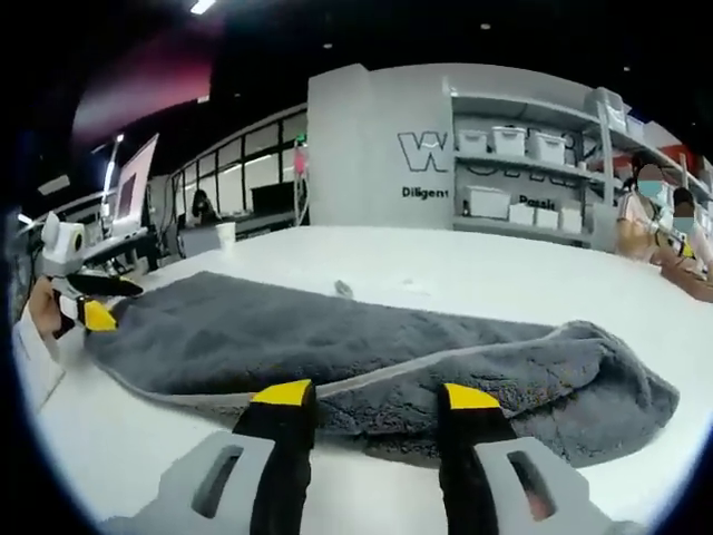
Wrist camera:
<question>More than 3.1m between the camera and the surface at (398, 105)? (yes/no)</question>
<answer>no</answer>
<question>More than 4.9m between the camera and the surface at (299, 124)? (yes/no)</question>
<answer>no</answer>
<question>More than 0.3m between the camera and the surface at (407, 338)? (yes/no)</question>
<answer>no</answer>
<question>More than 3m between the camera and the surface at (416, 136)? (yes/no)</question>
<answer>no</answer>
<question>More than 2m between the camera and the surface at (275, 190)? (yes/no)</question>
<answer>yes</answer>
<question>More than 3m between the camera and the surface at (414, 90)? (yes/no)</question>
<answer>no</answer>
